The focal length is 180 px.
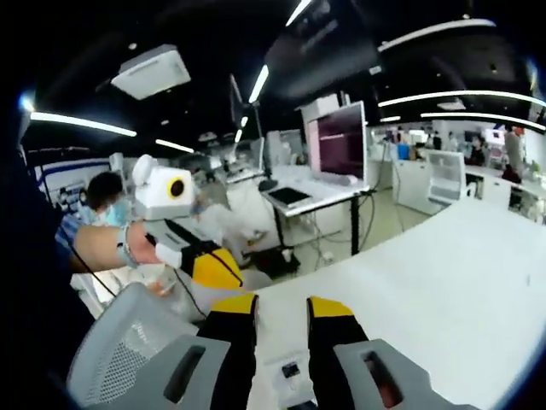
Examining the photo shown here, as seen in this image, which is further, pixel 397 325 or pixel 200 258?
pixel 397 325

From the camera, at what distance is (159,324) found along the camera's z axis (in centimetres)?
15.2

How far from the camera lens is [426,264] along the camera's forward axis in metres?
0.305

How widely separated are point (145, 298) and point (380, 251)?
1.580 ft

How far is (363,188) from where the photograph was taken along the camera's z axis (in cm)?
46.4

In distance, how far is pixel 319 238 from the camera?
2.108 meters

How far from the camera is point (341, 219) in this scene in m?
2.132

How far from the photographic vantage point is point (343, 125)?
1.608 feet

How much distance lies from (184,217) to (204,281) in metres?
0.111

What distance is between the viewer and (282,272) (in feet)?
5.139

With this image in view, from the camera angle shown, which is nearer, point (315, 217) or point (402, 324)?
point (402, 324)

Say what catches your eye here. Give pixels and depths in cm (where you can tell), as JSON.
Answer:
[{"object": "table", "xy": [452, 272]}, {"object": "monitor", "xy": [341, 141], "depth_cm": 52.0}, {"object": "seated person", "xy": [101, 192]}, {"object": "grey mesh chair", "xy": [119, 342]}, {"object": "small packet", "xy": [289, 373]}]

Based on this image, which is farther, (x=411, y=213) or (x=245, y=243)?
(x=411, y=213)

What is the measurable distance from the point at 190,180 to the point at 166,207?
0.152 ft

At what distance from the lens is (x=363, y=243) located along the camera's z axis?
1.800 metres

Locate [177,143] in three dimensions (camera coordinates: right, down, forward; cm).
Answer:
(-256.3, -169.2, 360.1)

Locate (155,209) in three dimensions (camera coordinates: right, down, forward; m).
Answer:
(-0.148, -0.005, 0.171)

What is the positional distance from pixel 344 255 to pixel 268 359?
1614mm
